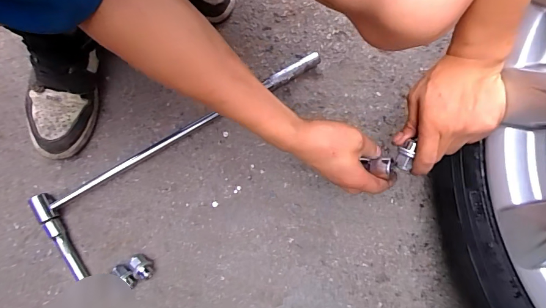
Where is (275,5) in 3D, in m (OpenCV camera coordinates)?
(0.003, -0.253, 0.578)

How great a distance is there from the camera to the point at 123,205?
0.503m

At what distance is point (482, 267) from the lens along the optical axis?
1.260ft

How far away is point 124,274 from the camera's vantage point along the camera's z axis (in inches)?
18.28

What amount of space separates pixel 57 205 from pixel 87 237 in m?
0.064

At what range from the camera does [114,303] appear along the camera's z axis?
471mm

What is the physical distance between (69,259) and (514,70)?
0.598 m

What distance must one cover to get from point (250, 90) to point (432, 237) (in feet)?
1.228

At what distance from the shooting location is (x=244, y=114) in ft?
1.096

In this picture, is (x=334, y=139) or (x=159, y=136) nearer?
(x=334, y=139)

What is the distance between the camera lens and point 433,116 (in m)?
0.371

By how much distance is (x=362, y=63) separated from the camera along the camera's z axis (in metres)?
0.580

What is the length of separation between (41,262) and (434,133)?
54.2 centimetres

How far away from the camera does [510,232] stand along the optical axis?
1.200ft

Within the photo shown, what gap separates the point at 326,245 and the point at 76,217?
14.52 inches

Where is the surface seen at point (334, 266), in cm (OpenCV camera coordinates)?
(8.9, 16.4, 50.8)

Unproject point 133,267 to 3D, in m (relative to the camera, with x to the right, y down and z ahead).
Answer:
(-0.194, 0.158, 0.465)

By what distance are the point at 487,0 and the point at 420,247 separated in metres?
0.346

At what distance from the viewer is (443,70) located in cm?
37.5

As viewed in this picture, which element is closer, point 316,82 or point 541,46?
point 541,46

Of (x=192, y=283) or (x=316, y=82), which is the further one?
(x=316, y=82)
